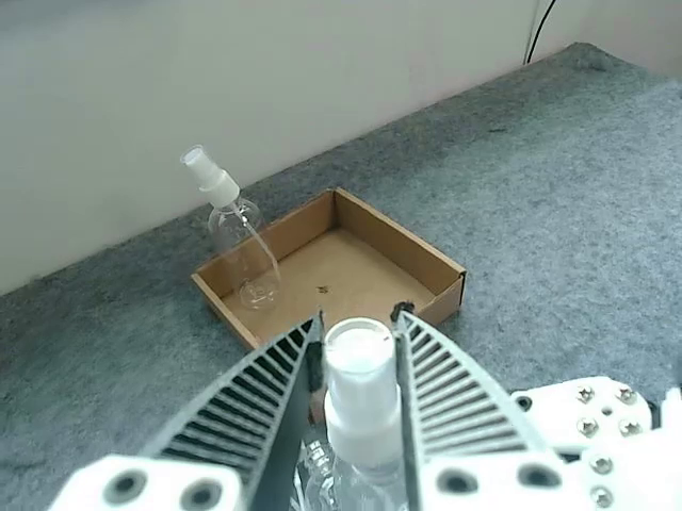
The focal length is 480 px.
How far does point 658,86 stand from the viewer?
656mm

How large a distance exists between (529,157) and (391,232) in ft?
0.759

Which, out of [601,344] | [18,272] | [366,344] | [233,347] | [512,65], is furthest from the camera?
[512,65]

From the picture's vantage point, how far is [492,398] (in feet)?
0.314

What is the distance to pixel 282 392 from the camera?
10.6 cm

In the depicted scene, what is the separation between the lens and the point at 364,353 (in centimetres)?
12.7

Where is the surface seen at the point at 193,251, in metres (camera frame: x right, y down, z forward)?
(-0.167, -0.003, 0.545)

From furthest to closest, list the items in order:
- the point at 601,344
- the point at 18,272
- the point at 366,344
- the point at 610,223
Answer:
1. the point at 18,272
2. the point at 610,223
3. the point at 601,344
4. the point at 366,344

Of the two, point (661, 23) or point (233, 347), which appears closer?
point (233, 347)

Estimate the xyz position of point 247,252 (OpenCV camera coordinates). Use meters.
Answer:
(-0.085, -0.002, 0.438)

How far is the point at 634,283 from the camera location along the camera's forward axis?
43.8 cm

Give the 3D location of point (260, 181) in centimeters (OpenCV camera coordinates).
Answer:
(-10.4, -9.4, 62.2)

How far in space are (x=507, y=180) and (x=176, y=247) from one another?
390 mm

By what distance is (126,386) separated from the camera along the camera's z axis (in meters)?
0.431

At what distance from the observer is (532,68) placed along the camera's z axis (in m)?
0.732

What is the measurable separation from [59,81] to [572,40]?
71.8 cm

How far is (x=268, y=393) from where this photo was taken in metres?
0.104

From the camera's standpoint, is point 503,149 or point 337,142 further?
point 337,142

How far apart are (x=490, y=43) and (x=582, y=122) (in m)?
0.179

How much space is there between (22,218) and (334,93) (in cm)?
38.3

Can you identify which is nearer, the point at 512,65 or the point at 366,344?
the point at 366,344

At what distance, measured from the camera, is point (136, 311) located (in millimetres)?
493

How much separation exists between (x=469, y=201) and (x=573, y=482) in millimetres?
490
